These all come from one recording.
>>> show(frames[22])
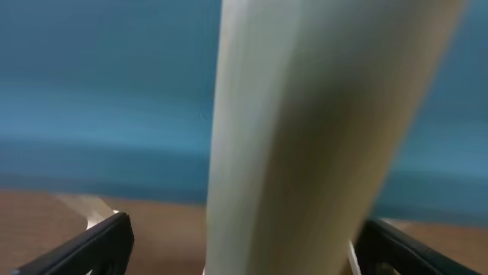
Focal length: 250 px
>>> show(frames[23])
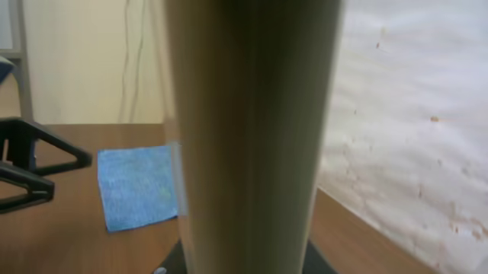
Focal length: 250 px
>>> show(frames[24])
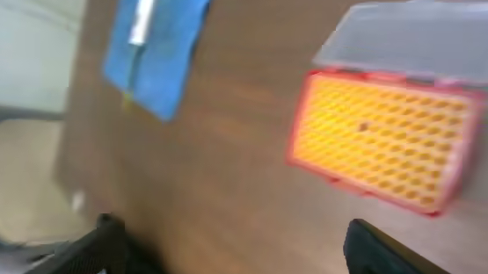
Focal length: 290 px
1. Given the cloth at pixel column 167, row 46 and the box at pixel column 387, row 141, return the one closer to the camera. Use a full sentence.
In this photo, of the cloth at pixel column 167, row 46 and the box at pixel column 387, row 141, the one closer to the camera is the box.
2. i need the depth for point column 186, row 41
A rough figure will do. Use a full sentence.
Point column 186, row 41 appears at a camera distance of 18 inches.
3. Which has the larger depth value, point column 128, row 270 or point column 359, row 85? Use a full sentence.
Of point column 128, row 270 and point column 359, row 85, the one sitting further away is point column 128, row 270.
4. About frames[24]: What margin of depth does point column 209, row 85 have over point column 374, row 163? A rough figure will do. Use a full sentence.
The range offset of point column 209, row 85 beyond point column 374, row 163 is 8 inches.
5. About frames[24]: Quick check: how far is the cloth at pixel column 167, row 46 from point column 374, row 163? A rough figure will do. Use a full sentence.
The real-world distance between the cloth at pixel column 167, row 46 and point column 374, row 163 is approximately 16 inches.
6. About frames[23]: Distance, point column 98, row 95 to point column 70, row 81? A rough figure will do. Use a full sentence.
The Euclidean distance from point column 98, row 95 to point column 70, row 81 measures 6 inches.
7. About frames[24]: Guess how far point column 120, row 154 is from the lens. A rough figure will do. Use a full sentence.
The camera is separated from point column 120, row 154 by 23 inches.
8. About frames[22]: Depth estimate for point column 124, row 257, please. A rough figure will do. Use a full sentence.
The photo places point column 124, row 257 at a depth of 4 inches.
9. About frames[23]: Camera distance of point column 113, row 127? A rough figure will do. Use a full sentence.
The camera sees point column 113, row 127 at a depth of 31 inches.
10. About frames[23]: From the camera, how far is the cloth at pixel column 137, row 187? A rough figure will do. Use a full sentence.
The z-distance from the camera to the cloth at pixel column 137, row 187 is 20 inches.
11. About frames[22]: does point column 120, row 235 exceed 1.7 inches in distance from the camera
yes
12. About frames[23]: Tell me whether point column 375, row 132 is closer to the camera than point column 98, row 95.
yes
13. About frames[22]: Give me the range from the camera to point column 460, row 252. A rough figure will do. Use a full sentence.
The range from the camera to point column 460, row 252 is 12 inches.
